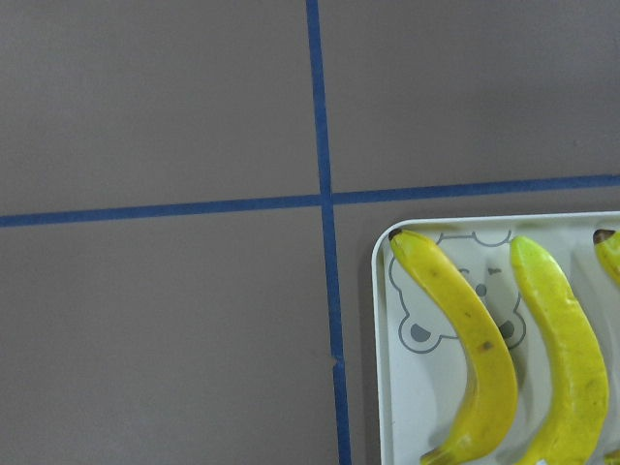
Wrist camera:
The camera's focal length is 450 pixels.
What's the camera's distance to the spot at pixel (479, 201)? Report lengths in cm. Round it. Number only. 37
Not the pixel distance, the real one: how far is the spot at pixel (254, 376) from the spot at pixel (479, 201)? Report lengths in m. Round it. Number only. 0.24
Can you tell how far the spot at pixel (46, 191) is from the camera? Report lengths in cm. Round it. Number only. 38
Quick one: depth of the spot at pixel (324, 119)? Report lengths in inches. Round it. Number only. 15
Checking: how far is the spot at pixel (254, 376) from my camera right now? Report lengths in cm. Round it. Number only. 38
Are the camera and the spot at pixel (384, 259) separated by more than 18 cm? yes
